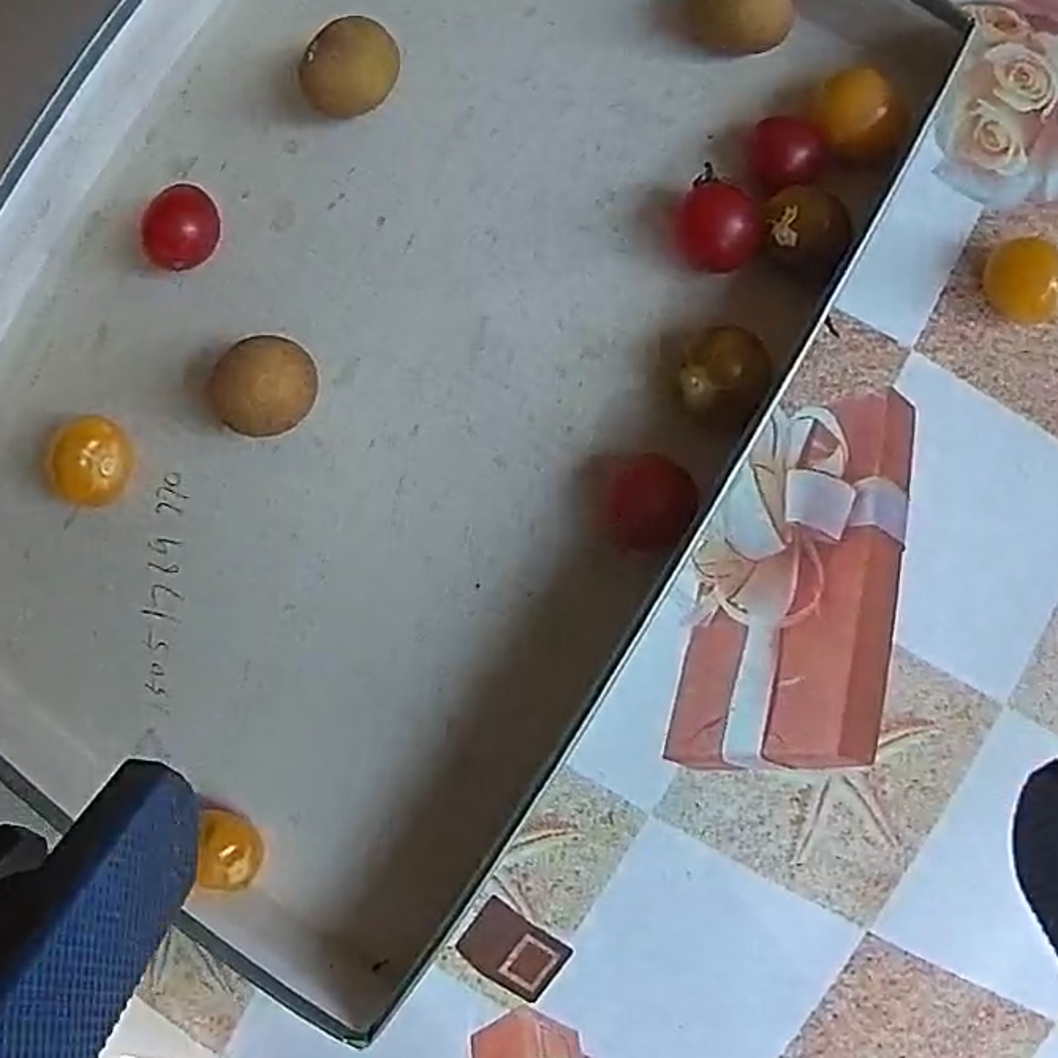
Operator: Check whether the tan round fruit @ (x=261, y=388) measures more than 1 cm from side to side.
Robot: yes
Operator: What's the depth to the red tomato @ (x=718, y=215)?
Robot: 22.2 cm
Operator: Compute the norm of the vector from the yellow tomato @ (x=86, y=459) to the tan round fruit @ (x=261, y=388).
Robot: 5.5 cm
Operator: I want to know how far the tan round fruit @ (x=261, y=388) is from the camera.
Robot: 21.8 cm
Operator: Please report the distance between the lens and the yellow tomato @ (x=86, y=459).
Robot: 22.5 cm
